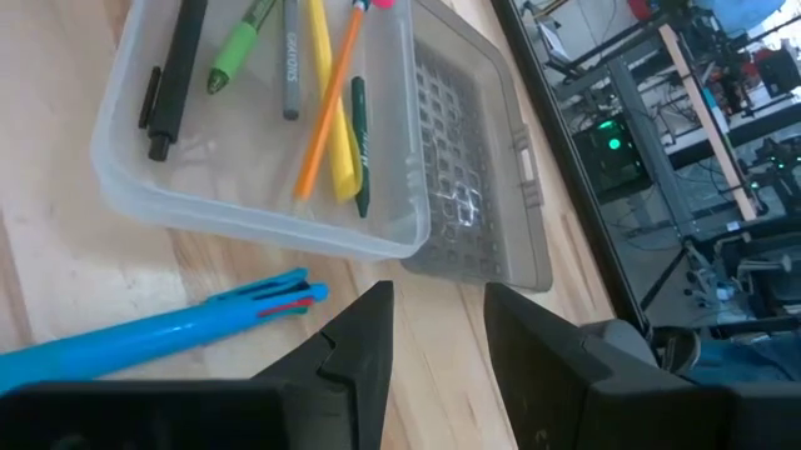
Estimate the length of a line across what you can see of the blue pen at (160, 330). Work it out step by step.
Physical span ≈ 1.3 cm
Edge pixels: (156, 315), (167, 353)
Span in the image = sqrt((167 - 156)^2 + (353 - 315)^2) = 40 px
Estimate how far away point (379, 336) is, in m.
0.08
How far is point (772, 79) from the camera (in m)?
3.15
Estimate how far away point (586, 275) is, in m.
0.42
